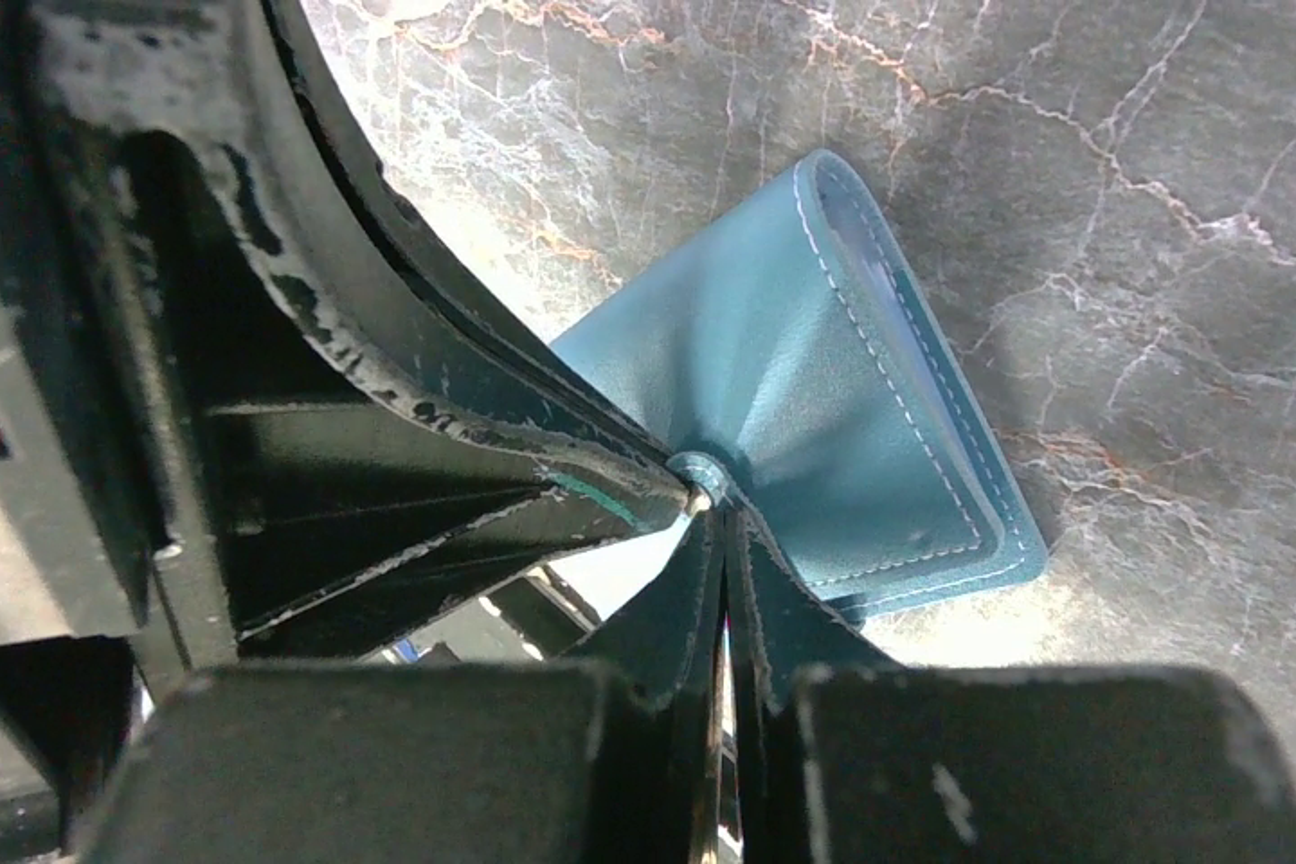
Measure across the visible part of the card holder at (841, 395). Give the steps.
Actual size ≈ 7.7 cm
Edge pixels: (692, 241), (945, 598)
Apparent size = sqrt((945 - 692)^2 + (598 - 241)^2) = 438 px
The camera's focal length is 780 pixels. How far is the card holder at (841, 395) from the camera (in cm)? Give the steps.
Distance from the camera = focal length * actual size / apparent size = 780 * 7.7 / 438 = 13.7 cm
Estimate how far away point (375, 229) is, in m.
0.09
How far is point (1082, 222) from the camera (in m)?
0.11
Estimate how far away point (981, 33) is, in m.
0.11
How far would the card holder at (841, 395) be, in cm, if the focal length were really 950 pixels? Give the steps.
Distance from the camera = focal length * actual size / apparent size = 950 * 7.7 / 438 = 16.7 cm
